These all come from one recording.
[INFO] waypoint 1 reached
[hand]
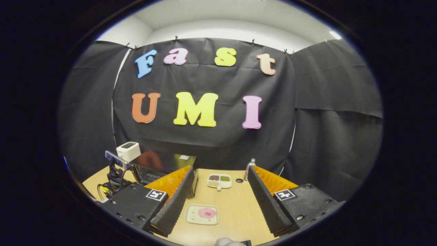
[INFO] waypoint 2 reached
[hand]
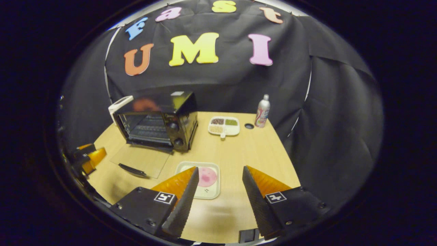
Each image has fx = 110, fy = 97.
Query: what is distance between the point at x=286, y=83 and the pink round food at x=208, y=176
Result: approximately 82.0cm
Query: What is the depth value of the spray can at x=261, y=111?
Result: approximately 53.0cm
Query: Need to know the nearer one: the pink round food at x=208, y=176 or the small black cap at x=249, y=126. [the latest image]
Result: the pink round food
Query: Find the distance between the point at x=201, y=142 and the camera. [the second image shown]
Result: approximately 47.4cm
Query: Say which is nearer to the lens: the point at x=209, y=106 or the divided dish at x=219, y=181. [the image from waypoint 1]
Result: the divided dish at x=219, y=181
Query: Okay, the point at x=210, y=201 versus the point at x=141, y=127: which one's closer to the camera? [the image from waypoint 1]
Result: the point at x=210, y=201
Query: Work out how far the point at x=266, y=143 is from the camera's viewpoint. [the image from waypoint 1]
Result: approximately 86.7cm
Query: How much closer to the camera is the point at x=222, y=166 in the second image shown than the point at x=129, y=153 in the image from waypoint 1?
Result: 23.7cm
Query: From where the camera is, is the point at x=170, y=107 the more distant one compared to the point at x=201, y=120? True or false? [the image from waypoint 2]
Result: false
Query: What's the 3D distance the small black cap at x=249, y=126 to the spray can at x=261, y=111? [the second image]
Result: approximately 12.1cm
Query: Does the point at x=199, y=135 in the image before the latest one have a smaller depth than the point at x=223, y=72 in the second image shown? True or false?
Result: false
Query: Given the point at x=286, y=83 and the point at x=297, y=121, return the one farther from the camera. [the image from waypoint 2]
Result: the point at x=297, y=121
